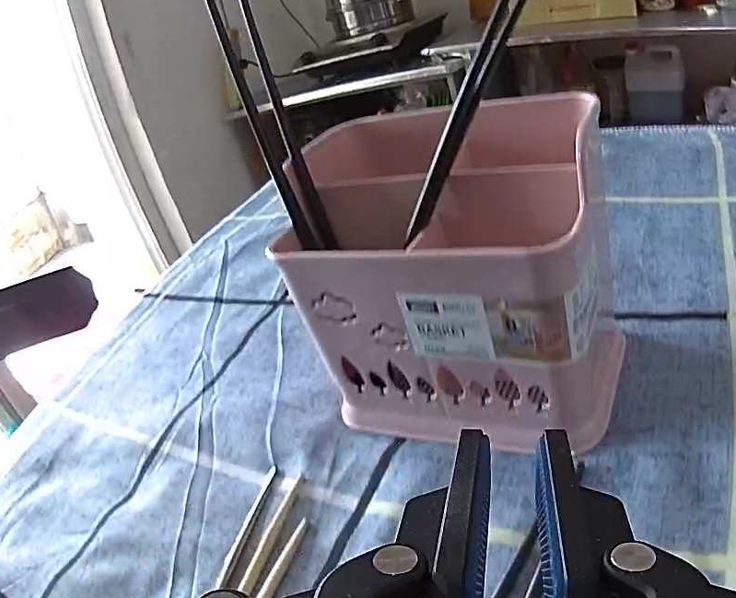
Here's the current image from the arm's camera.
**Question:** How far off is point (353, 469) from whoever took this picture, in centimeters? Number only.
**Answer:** 27.9

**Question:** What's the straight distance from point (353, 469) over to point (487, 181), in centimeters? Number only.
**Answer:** 15.5

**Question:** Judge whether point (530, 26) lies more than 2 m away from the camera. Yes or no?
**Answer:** No

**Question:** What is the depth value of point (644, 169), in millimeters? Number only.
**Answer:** 444

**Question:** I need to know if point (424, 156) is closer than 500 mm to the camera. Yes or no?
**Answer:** Yes

